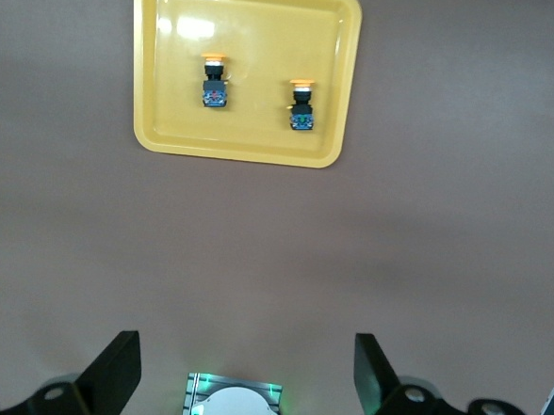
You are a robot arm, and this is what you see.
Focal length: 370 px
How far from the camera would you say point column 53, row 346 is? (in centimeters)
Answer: Approx. 71.7 centimeters
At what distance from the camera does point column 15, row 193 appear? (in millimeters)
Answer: Approx. 627 millimeters
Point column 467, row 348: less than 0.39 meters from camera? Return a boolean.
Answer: False
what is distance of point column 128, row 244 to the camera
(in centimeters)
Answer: Approx. 65.9 centimeters
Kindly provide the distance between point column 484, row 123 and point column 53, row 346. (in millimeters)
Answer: Approx. 906 millimeters
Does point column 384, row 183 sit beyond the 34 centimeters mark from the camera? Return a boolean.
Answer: True
